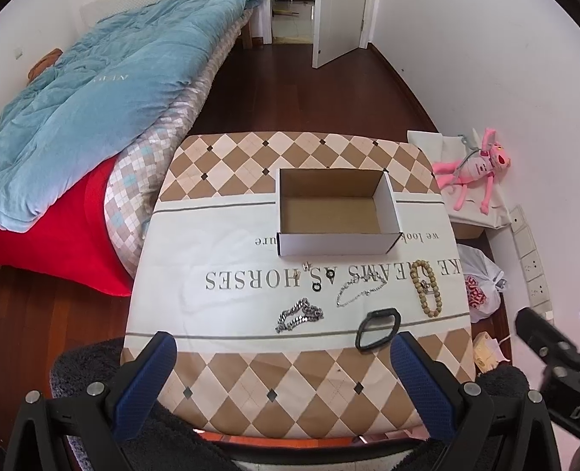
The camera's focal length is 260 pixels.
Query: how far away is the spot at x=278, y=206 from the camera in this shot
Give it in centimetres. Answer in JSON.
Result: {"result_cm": 36.3}
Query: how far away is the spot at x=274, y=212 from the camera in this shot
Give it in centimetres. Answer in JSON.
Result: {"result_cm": 44.5}
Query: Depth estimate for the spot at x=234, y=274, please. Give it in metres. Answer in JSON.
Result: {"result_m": 0.390}
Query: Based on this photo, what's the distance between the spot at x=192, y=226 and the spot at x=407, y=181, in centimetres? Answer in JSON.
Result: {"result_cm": 42.4}
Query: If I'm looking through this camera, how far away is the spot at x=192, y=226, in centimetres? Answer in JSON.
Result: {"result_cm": 43.1}
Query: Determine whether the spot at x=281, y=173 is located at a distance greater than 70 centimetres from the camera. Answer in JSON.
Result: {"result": false}
